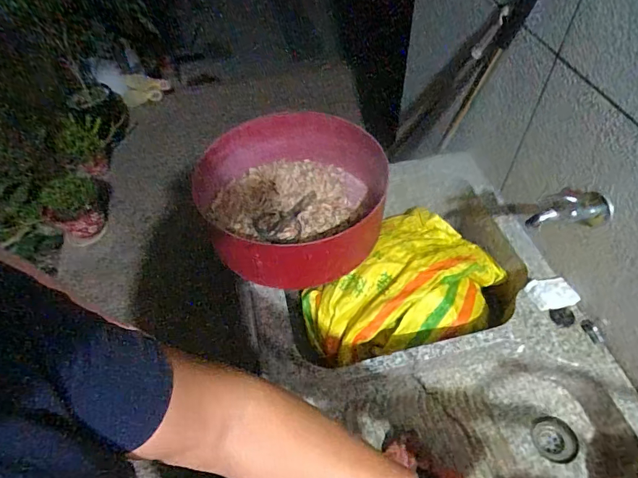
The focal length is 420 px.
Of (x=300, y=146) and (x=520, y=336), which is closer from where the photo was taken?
(x=520, y=336)

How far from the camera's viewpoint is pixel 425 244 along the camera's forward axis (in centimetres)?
82.2

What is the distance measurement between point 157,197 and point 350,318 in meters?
0.402

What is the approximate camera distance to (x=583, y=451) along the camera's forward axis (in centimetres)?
65.2

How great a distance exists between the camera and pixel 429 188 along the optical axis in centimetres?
93.5

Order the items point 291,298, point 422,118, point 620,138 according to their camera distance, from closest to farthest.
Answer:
point 620,138 → point 291,298 → point 422,118

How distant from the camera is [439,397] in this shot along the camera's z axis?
27.35 inches

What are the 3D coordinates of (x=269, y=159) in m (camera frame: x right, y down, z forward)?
(-0.104, -0.166, 0.887)

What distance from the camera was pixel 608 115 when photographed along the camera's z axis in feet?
1.933

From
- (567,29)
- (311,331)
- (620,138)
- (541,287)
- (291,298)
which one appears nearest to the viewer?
(620,138)

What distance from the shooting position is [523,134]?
0.784m

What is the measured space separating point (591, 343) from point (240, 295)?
57.6cm

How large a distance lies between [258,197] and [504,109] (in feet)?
1.669

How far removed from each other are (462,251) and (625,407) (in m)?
0.353

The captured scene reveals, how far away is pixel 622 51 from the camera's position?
0.555 m

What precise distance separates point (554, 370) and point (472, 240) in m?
0.298

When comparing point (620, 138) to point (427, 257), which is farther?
point (427, 257)

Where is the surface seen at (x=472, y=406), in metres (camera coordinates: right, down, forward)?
(0.252, 0.274, 0.695)

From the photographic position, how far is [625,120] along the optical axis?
56.7 cm

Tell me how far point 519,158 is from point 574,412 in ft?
1.477

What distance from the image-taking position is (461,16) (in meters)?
0.797

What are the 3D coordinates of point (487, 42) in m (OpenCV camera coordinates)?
(0.315, -0.367, 0.793)
